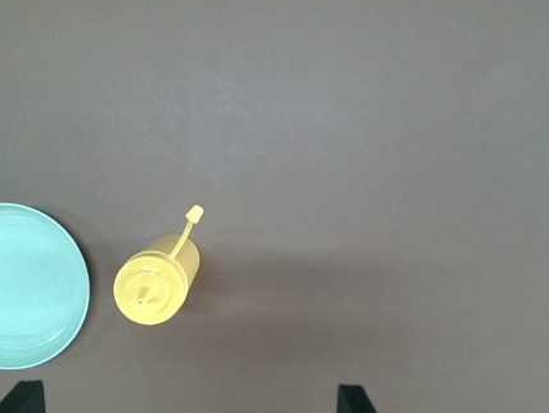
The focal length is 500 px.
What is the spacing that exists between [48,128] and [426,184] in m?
0.450

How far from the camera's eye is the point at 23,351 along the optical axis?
56.4cm

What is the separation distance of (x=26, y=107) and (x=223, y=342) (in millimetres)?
366

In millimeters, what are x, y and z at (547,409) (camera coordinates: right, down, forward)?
(329, 247, 627)

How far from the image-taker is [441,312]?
2.004 feet

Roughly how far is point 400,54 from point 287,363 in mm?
387

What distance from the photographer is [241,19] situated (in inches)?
22.65

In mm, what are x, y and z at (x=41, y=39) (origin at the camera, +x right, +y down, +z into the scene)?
(-272, -196, 561)

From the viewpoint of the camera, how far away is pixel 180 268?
441 millimetres

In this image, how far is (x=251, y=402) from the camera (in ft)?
1.976

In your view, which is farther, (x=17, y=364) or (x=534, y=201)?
(x=534, y=201)

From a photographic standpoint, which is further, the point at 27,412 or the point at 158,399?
the point at 158,399

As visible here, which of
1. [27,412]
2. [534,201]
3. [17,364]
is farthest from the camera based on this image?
[534,201]

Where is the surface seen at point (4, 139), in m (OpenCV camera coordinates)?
(-0.321, -0.080, 0.564)

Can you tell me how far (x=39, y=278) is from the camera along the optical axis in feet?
1.866

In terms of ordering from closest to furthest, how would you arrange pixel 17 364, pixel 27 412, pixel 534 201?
1. pixel 27 412
2. pixel 17 364
3. pixel 534 201

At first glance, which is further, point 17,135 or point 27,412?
point 17,135

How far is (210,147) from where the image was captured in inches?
22.88

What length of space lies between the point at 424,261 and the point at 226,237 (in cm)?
23.6

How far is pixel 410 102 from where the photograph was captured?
59.4 cm

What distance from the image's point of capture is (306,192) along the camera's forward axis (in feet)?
1.942

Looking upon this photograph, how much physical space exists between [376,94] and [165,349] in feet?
1.287

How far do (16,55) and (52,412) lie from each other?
43.5 centimetres
